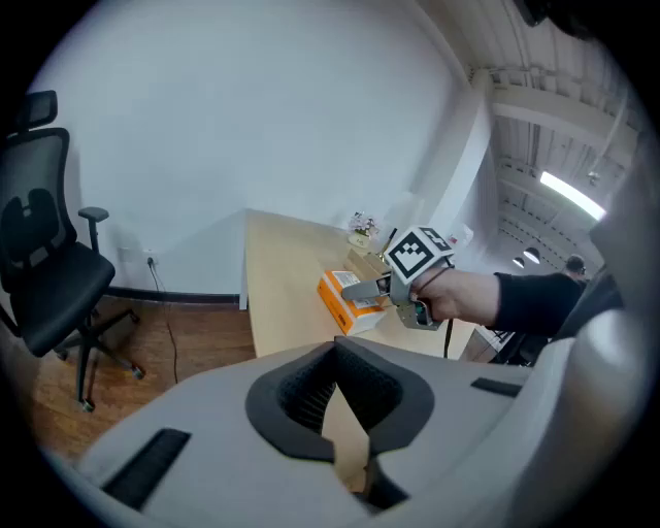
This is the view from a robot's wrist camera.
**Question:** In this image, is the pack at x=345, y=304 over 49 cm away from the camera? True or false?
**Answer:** false

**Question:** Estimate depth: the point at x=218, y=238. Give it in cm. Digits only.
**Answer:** 78.5

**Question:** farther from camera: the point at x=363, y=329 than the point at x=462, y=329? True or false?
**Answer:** false

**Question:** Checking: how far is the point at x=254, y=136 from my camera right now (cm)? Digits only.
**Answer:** 59.9

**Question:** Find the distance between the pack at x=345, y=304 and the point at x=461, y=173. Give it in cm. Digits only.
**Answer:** 162.2

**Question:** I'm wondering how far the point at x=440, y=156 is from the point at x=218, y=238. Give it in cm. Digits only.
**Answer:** 187.2

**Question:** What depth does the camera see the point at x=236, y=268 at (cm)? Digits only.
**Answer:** 93.9

